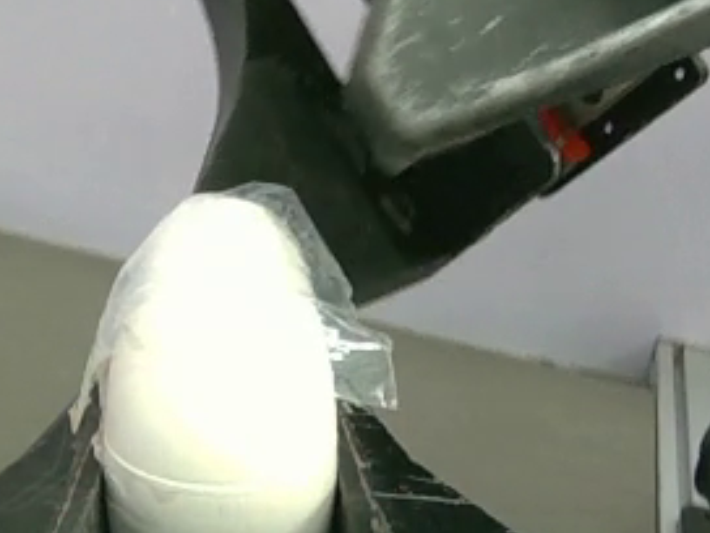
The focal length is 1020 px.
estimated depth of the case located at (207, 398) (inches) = 3.7
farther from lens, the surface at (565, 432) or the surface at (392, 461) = surface at (565, 432)
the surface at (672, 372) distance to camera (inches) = 31.0
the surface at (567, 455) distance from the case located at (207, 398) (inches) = 24.3
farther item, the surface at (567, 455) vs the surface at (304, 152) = surface at (567, 455)
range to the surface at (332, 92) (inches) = 9.6
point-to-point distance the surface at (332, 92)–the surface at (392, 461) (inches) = 5.7
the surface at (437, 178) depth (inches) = 9.3
